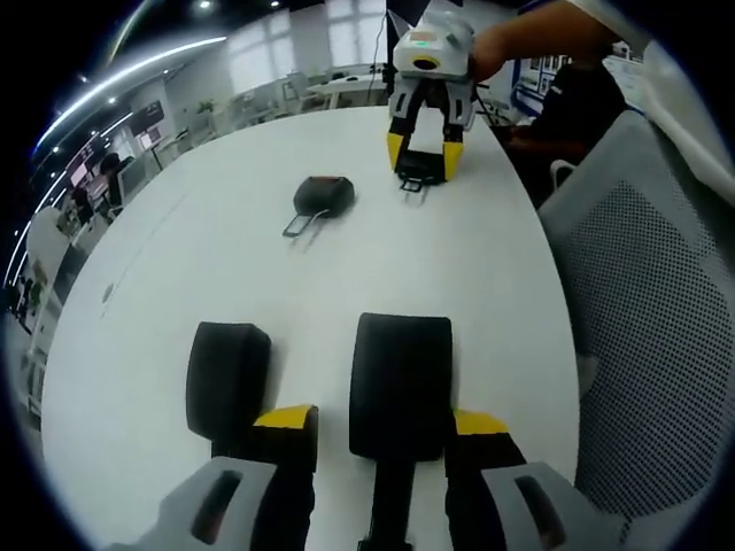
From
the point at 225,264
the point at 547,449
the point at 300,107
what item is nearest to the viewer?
the point at 547,449

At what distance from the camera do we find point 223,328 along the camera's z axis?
0.403 feet

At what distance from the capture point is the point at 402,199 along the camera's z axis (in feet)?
0.77

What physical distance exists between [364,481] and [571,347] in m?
0.17

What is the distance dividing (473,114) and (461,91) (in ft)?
0.11

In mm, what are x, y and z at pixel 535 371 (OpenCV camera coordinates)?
(104, 52, 129)

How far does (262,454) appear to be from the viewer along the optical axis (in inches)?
2.48

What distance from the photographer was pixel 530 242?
7.71 inches

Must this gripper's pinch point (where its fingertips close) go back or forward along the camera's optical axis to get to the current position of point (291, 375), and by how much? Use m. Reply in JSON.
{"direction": "forward", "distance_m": 0.024}

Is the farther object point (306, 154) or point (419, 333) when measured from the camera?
point (306, 154)

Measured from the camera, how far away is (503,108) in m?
2.80

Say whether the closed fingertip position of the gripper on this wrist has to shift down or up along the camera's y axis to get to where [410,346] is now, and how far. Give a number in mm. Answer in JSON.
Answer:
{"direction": "up", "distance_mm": 32}

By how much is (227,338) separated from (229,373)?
0.069 feet

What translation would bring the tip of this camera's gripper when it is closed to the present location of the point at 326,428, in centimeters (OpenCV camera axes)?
(-3.2, 1.9, 0.5)

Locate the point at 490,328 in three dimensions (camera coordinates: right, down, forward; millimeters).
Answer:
(77, 25, 150)

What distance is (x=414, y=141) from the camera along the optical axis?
1.105 ft

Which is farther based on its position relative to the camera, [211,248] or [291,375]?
[211,248]

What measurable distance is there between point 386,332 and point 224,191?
337 millimetres

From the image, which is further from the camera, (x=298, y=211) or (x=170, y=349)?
(x=298, y=211)

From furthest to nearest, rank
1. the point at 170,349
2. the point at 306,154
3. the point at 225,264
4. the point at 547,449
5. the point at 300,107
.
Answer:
1. the point at 300,107
2. the point at 306,154
3. the point at 225,264
4. the point at 170,349
5. the point at 547,449

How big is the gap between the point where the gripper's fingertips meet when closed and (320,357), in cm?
5.2

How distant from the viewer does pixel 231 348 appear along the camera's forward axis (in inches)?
4.64

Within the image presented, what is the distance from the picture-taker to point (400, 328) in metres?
0.12

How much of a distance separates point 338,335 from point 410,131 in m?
0.25

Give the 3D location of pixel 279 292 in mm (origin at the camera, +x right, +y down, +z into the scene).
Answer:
(-75, 0, 177)

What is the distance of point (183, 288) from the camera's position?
0.19 metres

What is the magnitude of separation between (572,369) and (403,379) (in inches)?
5.05
